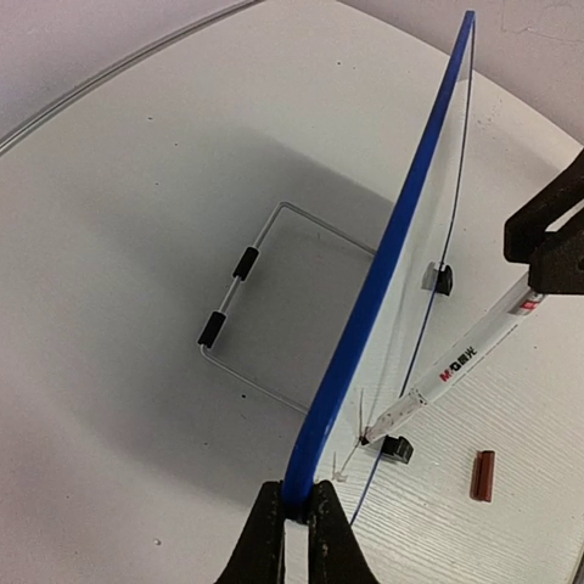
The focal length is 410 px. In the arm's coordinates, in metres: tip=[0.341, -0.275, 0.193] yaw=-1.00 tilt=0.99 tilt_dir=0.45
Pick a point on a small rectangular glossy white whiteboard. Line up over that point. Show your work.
Small rectangular glossy white whiteboard: at (391, 243)
Spot straight below the gripper: (302, 494)
Gap right in the picture ~ 0.020 m
Gap up in the picture ~ 0.063 m
Picture right, in the arm's axes = (cos(yaw), sin(yaw)) = (cos(-1.00), sin(-1.00)) = (0.540, -0.841)
Picture up, in the arm's axes = (-sin(yaw), cos(yaw)) = (0.841, 0.540)
Move = gap right * picture right + gap up * picture up = 0.020 * (0.540, -0.841) + 0.063 * (0.841, 0.540) = (0.064, 0.017) m
Target = tip + move = (0.341, -0.275) + (0.064, 0.017) = (0.405, -0.258) m
Length of the move = sqrt(0.064**2 + 0.017**2) = 0.066 m
Already lined up (within 0.02 m)? 0.066 >= 0.02, so no
